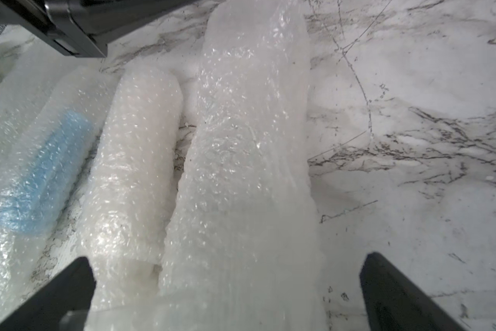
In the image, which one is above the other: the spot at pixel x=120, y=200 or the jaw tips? The spot at pixel x=120, y=200.
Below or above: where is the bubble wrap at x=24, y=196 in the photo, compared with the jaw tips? Above.
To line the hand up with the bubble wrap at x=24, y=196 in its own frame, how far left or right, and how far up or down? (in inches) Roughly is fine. Left 7 in and down 3 in.
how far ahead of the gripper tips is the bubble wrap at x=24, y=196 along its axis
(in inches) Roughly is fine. 5 in.
